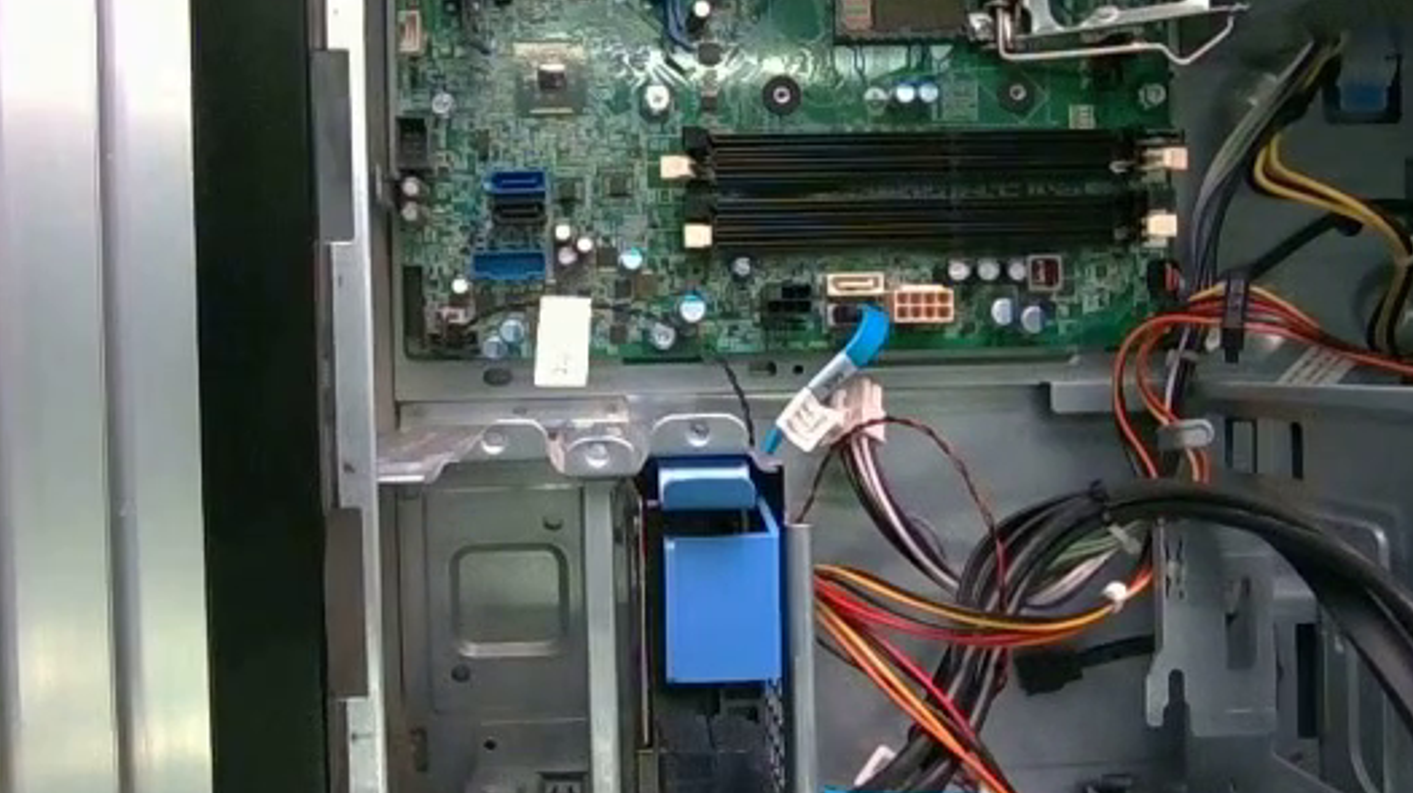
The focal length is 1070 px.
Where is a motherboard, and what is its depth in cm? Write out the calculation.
Location: (713, 100)
Endpoints: (393, 29), (1113, 29)
Size in the image = 1113 - 393 = 720 px
Real size ≈ 22.1 cm
Distance from the camera = focal length · real size / size in the image = 1070 · 22.1 / 720 = 32.8 cm
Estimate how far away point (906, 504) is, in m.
0.344
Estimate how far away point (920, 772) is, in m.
0.277
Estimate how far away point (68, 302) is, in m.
0.342
